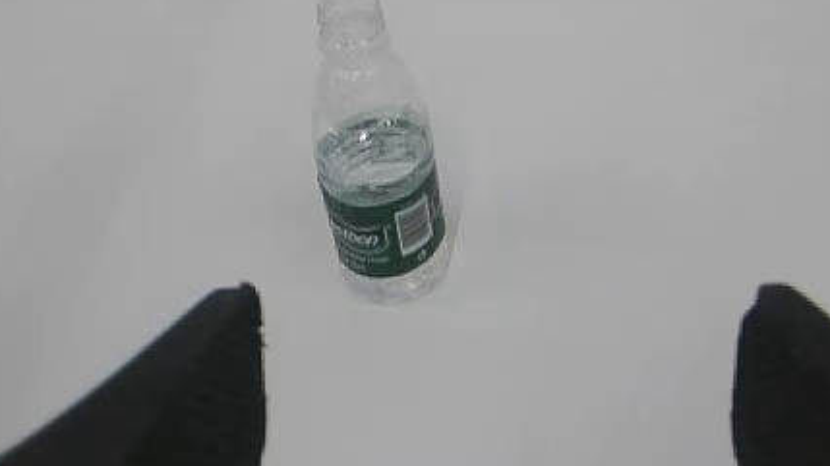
Along the approach direction, how far is the bottle past the fingertips? (Unit: mm)
Measured along the approach axis, the fingertips are short of the bottle by 326 millimeters.
Which direction and how far sideways to align the fingertips with the bottle? (Unit: mm)
The left/right gap between the gripper fingers and the bottle measures 54 millimeters left.
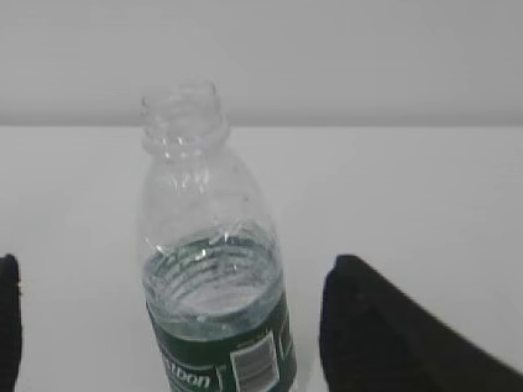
Along the approach direction, how far is the bottle at column 209, row 247 past the fingertips? (Unit: mm)
Measured along the approach axis, the fingertips are short of the bottle at column 209, row 247 by 110 millimeters.
Which direction and how far sideways to align the fingertips with the bottle at column 209, row 247? (Unit: mm)
The left/right gap between the gripper fingers and the bottle at column 209, row 247 measures 20 millimeters right.
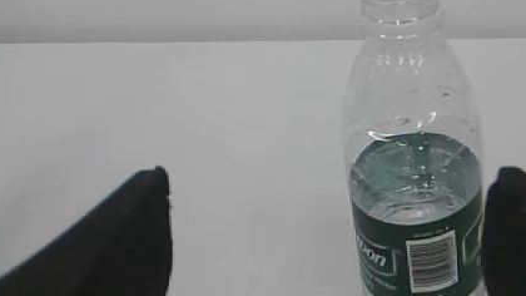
Along the approach direction, how far is the bottle past the fingertips? (Unit: mm)
Measured along the approach axis, the fingertips are short of the bottle by 108 millimeters.
Which direction and how far sideways to align the fingertips with the bottle? (Unit: mm)
The left/right gap between the gripper fingers and the bottle measures 36 millimeters right.
